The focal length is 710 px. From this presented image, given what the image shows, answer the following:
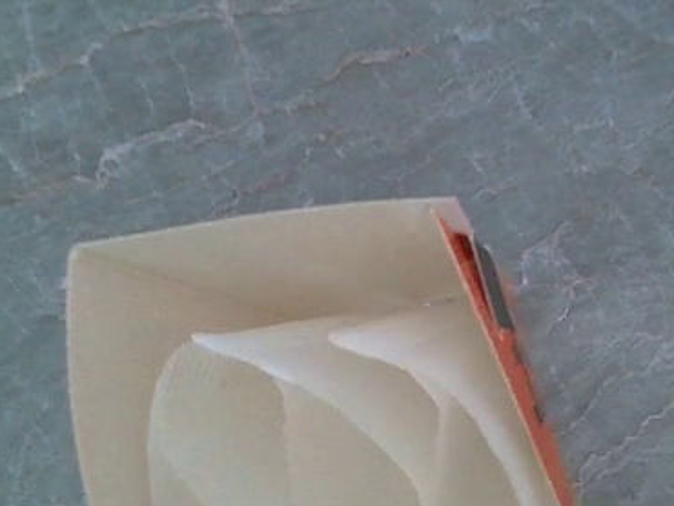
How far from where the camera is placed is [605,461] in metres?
0.198

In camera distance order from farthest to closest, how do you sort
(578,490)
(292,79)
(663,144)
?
(292,79) → (663,144) → (578,490)

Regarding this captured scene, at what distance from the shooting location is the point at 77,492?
0.734ft

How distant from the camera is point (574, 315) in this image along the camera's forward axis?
0.210 m

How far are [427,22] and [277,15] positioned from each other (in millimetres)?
50

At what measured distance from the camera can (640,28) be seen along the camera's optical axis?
22.8 cm

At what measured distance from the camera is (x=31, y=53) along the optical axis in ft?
0.861

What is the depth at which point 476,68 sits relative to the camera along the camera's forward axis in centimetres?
23.5

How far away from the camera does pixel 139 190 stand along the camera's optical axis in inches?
9.60

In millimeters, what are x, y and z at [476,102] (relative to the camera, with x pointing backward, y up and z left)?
(-232, 49, -45)

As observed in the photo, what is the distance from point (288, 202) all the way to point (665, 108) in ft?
0.410

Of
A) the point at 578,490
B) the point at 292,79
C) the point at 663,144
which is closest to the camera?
the point at 578,490

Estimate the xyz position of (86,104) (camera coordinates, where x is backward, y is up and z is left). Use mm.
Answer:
(-255, 49, 82)

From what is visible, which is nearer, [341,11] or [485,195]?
[485,195]

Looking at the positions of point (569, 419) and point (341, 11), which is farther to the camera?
point (341, 11)

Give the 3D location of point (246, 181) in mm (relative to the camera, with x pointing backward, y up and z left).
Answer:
(-238, 23, 28)

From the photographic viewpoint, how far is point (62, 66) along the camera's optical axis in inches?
10.21

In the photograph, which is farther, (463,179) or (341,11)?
(341,11)

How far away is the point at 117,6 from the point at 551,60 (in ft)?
0.485

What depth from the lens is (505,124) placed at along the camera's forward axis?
0.228 m

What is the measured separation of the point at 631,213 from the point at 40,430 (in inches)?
7.71

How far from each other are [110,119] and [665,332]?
192 mm

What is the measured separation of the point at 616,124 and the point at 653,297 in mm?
57
